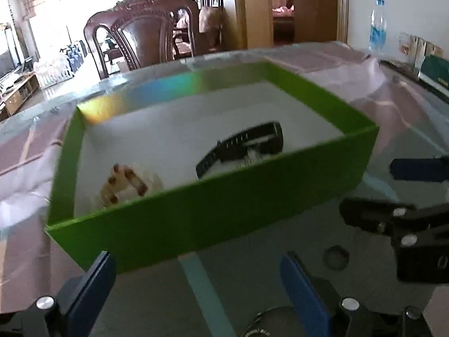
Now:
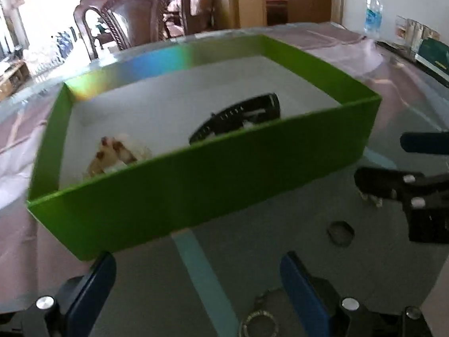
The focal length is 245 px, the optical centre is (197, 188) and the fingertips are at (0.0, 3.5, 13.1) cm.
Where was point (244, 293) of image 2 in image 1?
[243, 312]
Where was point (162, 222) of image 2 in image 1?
[169, 247]
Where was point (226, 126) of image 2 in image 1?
[231, 153]
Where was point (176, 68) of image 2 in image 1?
[184, 94]
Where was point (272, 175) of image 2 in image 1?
[273, 204]
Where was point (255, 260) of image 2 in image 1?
[255, 282]
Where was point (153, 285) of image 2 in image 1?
[161, 303]
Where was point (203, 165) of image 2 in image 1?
[209, 198]
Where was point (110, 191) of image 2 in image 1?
[123, 219]
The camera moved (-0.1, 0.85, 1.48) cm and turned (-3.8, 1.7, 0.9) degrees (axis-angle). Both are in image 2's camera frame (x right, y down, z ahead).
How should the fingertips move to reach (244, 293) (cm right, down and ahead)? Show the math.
In image 1: (243, 312)
Lens distortion: too large to triangulate
Depth by eye ≈ 14.4 cm
Right of the camera ≈ 3.0 cm
Down from the camera ≈ 6.7 cm
From the fingertips = (right, down, depth) - fingertips = (3.0, 6.7, 14.4) - (0.0, 3.5, 13.1) = (3.0, 3.2, 1.3) cm
Between the fingers? no
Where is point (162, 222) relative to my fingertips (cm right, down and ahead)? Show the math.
In image 1: (169, 247)
Lens distortion: small
Corrected for the turn = (169, 247) rotated by (3.8, -1.7, -0.9) degrees = (163, 231)
Parallax in y = 231 - 222 = 9 px, too small to triangulate
Depth by eye ≈ 16.5 cm
Right of the camera = (x - centre x) × depth / focal length = (162 - 197) × 16.5 / 245 = -2.4 cm
Down from the camera = (y - centre y) × depth / focal length = (222 - 188) × 16.5 / 245 = 2.3 cm
From the fingertips = (right, down, depth) - fingertips = (-2.4, 2.3, 16.5) - (0.0, 3.5, 13.1) = (-2.4, -1.2, 3.4) cm
Between the fingers? no
